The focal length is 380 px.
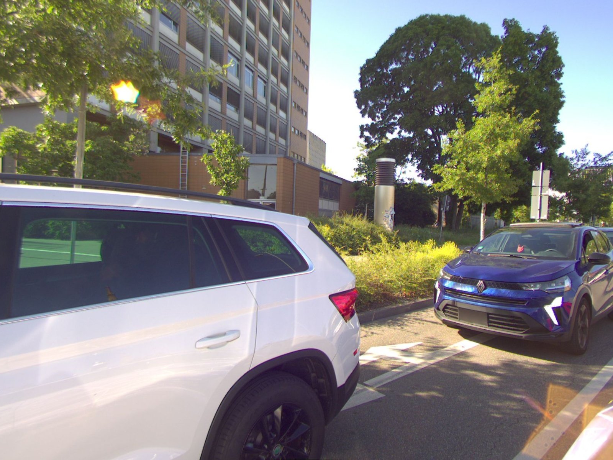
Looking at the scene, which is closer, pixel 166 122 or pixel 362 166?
pixel 166 122

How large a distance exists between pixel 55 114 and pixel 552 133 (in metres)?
31.3

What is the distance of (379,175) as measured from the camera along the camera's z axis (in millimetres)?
18293

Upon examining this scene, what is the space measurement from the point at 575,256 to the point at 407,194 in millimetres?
36727

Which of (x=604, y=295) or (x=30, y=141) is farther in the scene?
(x=30, y=141)

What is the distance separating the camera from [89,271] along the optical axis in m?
2.77

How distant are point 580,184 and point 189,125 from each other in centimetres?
2109

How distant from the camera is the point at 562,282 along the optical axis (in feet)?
14.8

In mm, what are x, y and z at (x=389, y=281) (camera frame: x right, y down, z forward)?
(1655, 985, 7592)

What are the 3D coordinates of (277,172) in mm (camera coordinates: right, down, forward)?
(-1761, -3319, 22841)

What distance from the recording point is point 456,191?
38.9ft

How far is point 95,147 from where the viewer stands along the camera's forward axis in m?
19.3

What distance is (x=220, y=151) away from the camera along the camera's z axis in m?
17.2

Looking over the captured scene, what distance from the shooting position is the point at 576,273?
458 cm

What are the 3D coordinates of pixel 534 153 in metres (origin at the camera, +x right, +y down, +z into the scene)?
(18.97, -6.13, 31.67)

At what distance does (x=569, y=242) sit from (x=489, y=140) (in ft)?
20.1

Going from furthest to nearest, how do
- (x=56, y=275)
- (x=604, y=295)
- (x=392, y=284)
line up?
(x=392, y=284) > (x=604, y=295) > (x=56, y=275)

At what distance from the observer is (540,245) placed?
723 cm

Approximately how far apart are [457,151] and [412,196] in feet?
97.2

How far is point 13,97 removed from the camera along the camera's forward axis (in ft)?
13.2

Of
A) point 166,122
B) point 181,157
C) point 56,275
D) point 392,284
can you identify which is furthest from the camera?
point 181,157

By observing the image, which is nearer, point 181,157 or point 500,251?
point 500,251

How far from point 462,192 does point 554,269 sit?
738cm
